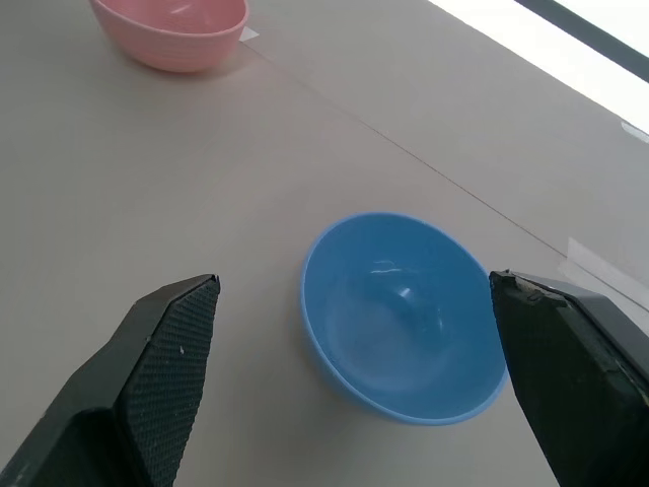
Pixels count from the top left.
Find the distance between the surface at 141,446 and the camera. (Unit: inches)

2.4 inches

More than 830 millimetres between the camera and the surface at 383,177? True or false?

false

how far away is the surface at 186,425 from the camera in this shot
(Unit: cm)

7.9 centimetres

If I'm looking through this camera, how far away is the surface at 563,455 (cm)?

7.0 centimetres

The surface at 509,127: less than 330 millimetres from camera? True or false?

false

